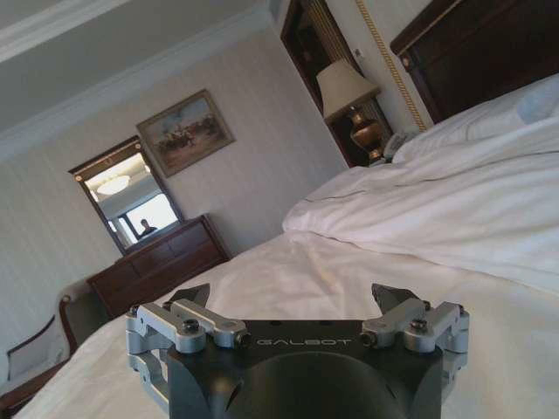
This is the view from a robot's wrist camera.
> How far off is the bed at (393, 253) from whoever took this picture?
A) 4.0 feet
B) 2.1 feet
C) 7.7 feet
B)
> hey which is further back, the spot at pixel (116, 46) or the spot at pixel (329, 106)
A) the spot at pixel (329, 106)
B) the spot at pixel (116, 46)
B)
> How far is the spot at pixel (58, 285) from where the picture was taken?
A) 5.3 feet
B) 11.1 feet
B)
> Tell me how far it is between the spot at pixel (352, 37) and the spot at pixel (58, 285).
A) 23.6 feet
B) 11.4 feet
B)
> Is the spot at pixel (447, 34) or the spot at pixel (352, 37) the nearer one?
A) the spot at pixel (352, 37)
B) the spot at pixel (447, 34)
B)
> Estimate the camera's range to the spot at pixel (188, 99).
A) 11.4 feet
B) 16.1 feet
A)
